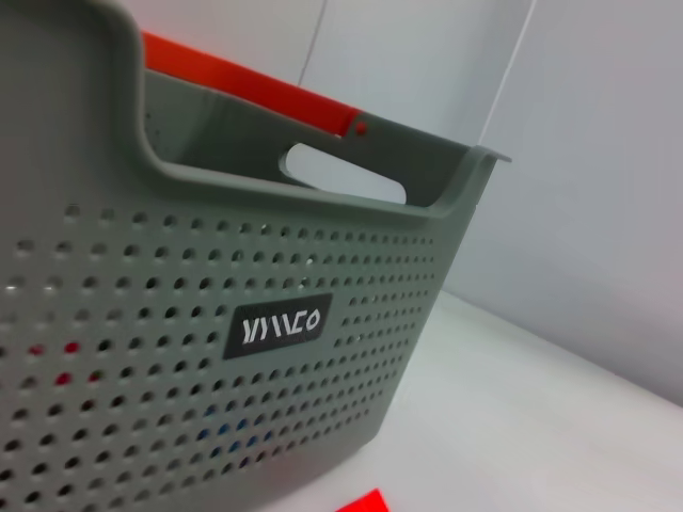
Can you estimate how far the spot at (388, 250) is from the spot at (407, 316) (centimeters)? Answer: 6.3 cm
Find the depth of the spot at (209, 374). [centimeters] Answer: 23.4 cm
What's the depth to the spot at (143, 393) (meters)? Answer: 0.213 m
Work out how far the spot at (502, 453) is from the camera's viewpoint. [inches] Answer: 18.5 in
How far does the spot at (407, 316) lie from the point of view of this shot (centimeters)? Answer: 35.1 cm
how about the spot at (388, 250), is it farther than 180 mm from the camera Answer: yes
